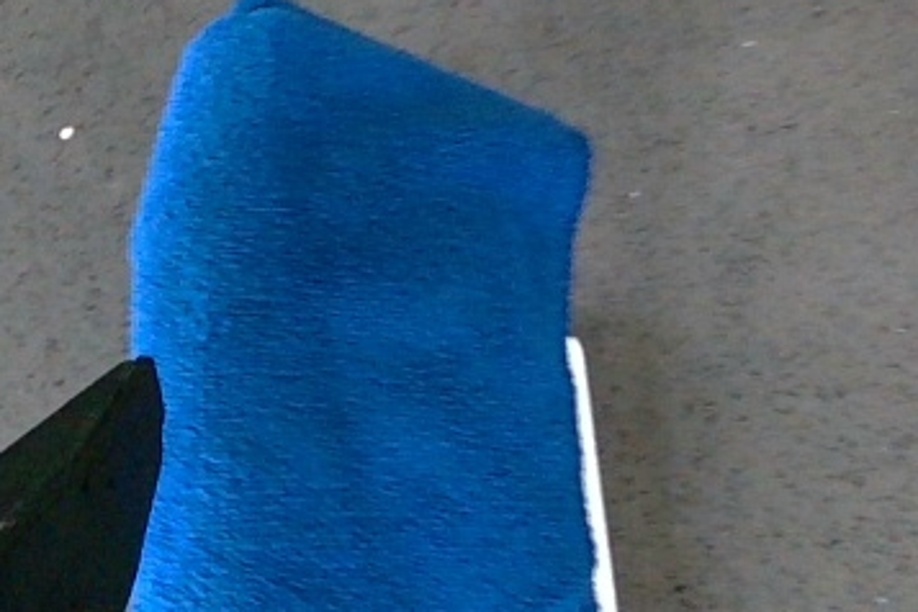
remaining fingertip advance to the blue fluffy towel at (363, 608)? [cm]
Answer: 5.7 cm.
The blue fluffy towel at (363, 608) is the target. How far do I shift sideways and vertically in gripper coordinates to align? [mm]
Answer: 30 mm left / 105 mm down.
